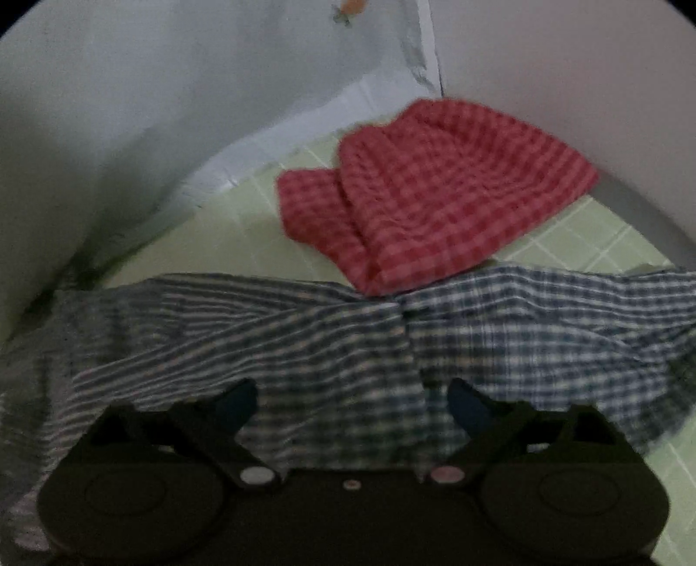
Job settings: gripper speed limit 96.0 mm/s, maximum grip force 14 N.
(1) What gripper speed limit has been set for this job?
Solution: 96.0 mm/s
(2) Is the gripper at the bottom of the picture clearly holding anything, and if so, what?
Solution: Nothing clearly held
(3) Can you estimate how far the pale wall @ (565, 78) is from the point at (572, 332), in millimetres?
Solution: 273
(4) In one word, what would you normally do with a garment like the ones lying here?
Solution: Wear
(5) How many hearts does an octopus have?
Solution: An octopus has three hearts.
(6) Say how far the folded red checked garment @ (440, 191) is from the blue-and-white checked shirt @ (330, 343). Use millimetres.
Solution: 142
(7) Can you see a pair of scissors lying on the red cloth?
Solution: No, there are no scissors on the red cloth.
